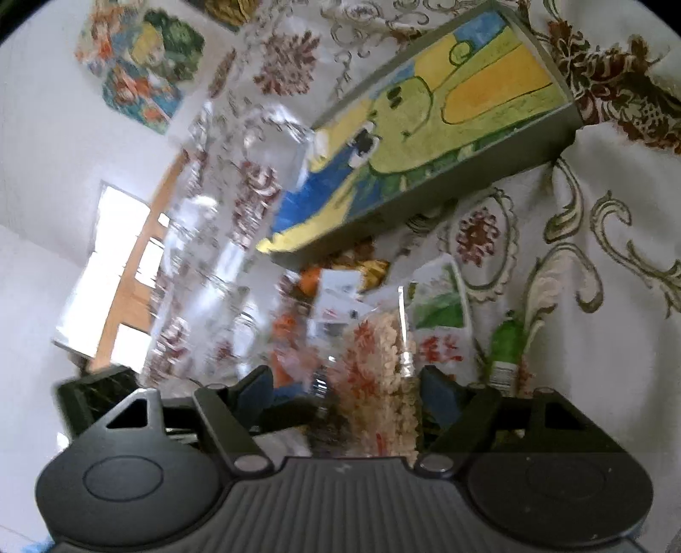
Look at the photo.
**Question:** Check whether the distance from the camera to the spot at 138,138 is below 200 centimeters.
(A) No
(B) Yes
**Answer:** B

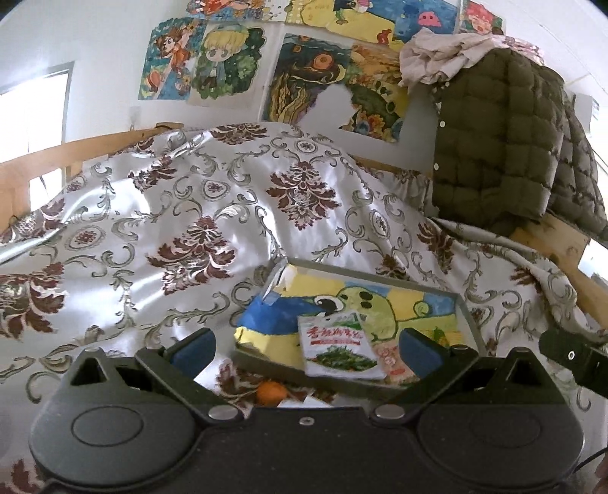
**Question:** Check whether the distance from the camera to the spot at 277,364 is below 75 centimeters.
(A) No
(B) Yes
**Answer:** B

